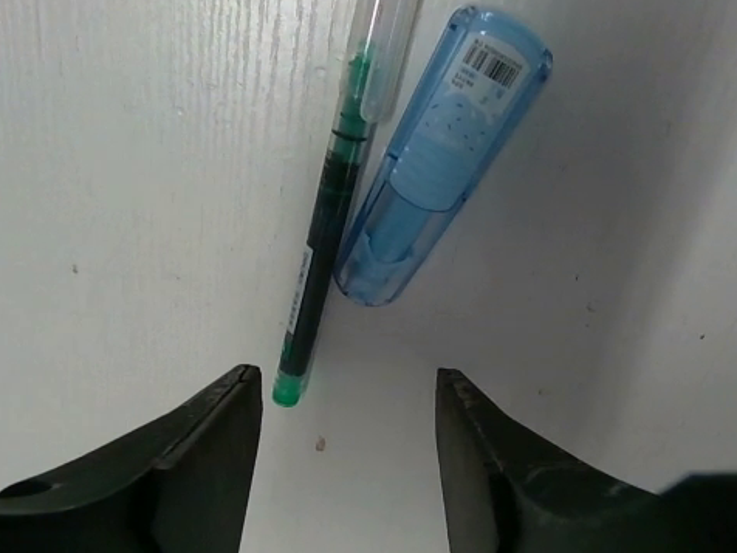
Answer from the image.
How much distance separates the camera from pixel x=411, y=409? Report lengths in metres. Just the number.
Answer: 0.208
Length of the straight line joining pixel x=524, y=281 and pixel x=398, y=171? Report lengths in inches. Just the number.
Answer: 2.1
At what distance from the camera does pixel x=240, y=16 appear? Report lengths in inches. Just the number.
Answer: 6.2
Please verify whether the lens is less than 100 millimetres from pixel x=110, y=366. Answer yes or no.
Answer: No
